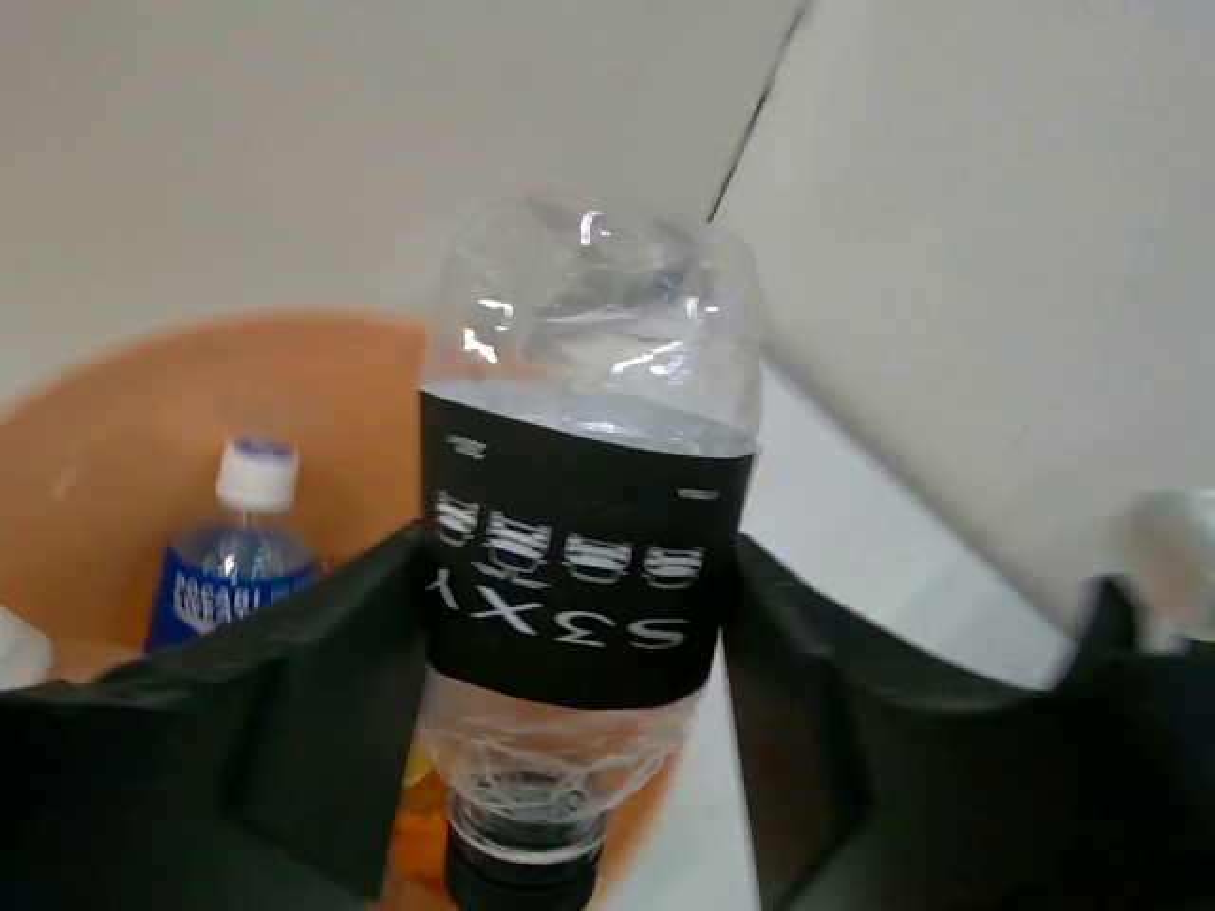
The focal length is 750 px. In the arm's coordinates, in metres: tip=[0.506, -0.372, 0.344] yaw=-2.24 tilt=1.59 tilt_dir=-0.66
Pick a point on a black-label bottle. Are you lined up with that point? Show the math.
Black-label bottle: at (579, 589)
Going straight down, the gripper lands at: (577, 545)
Gap right in the picture ≈ -0.004 m
Gap up in the picture ≈ -0.024 m
Picture right, in the arm's axes = (cos(yaw), sin(yaw)) = (cos(-2.24), sin(-2.24)) = (-0.620, -0.784)
Picture up, in the arm's axes = (-sin(yaw), cos(yaw)) = (0.784, -0.620)
Move = gap right × picture right + gap up × picture up = -0.004 × (-0.620, -0.784) + (-0.024) × (0.784, -0.620) = (-0.016, 0.018) m
New position = tip + move = (0.506, -0.372) + (-0.016, 0.018) = (0.490, -0.354) m
Length of the move = √((-0.016)² + 0.018²) = 0.024 m
Lined up (within 0.02 m)? 0.024 ≥ 0.02, so no
